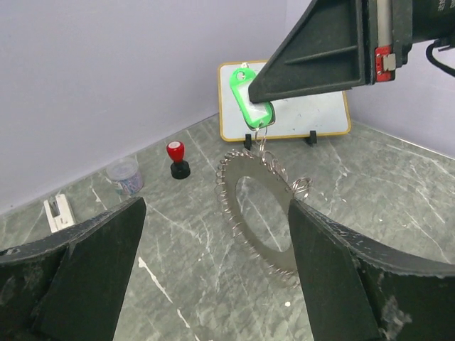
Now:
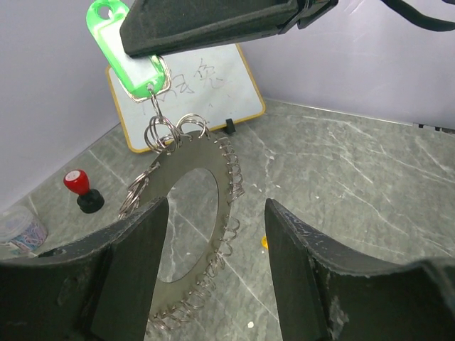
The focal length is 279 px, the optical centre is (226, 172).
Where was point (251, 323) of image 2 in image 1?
[288, 303]
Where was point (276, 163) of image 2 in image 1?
[348, 180]
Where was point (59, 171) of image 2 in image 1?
[161, 141]
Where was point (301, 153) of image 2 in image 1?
[376, 177]
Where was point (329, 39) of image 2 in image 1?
[436, 75]
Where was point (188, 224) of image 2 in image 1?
[254, 209]
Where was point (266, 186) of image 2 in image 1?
[332, 197]
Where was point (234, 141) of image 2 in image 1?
[313, 151]
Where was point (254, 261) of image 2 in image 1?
hidden
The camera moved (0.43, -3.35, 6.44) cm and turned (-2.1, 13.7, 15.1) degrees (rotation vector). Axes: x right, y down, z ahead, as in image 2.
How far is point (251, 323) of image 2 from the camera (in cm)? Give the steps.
Same point in image 1: (288, 303)
Lens distortion: small
With the camera's turn undone = (288, 303) rotated by (2.1, -13.7, -15.1) degrees = (249, 275)
Parallax in y = 275 - 323 = -48 px
Pixels from centre = 275 - 172 = 103 px
Depth = (focal length × move down - pixels from centre × move ahead) / parallax = (279 × (-3.35) - 103 × 6.44) / (-48) = (-934.65 - 663.32) / (-48) = -1597.97 / (-48) = 33.3 cm
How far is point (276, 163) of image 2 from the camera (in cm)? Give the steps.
Same point in image 1: (348, 180)
Lens distortion: small
With the camera's turn undone = (348, 180) rotated by (2.1, -13.7, -15.1) degrees = (272, 148)
Parallax in y = 148 - 163 = -15 px
Pixels from centre = 148 - 172 = -24 px
Depth = (focal length × move down - pixels from centre × move ahead) / parallax = (279 × (-3.35) - (-24) × 6.44) / (-15) = (-934.65 - (-154.56)) / (-15) = -780.09 / (-15) = 52.0 cm
